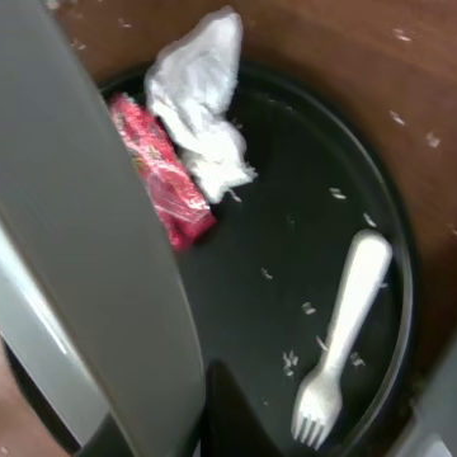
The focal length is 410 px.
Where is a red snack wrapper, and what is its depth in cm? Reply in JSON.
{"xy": [177, 198], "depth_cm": 34.0}
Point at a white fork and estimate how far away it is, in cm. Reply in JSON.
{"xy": [319, 404], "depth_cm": 28.8}
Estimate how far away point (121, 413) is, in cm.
6.5
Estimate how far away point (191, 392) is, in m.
0.078
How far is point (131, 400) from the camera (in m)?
0.065
